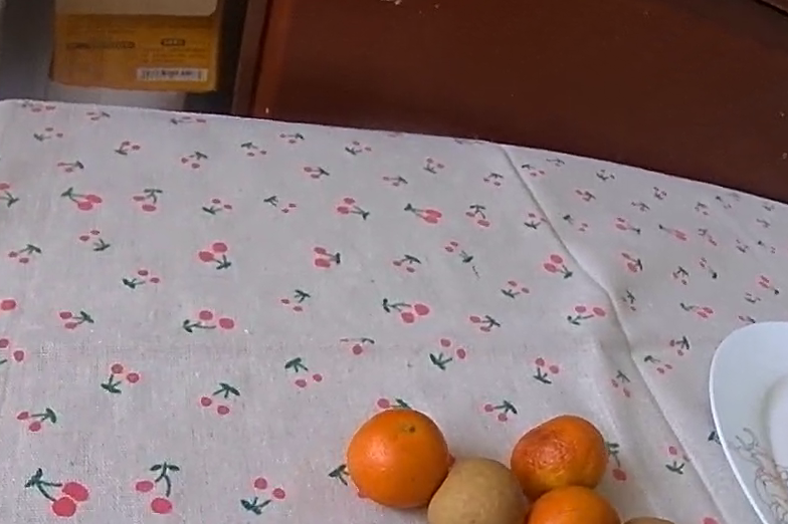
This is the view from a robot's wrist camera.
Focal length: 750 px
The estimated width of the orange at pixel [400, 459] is 3 cm.
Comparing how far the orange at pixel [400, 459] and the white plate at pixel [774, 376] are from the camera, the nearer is the orange.
